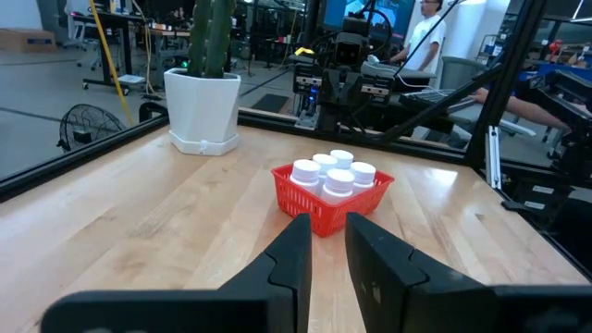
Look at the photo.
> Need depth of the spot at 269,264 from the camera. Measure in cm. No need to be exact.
About 7 centimeters from the camera.
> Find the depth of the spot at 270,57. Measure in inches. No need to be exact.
Looks like 198 inches.
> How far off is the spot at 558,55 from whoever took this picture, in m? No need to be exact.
Around 4.47 meters.
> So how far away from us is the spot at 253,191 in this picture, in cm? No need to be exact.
That's 46 centimeters.
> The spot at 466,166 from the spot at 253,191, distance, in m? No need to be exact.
approx 0.55 meters
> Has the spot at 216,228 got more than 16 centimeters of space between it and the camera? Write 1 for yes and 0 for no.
1
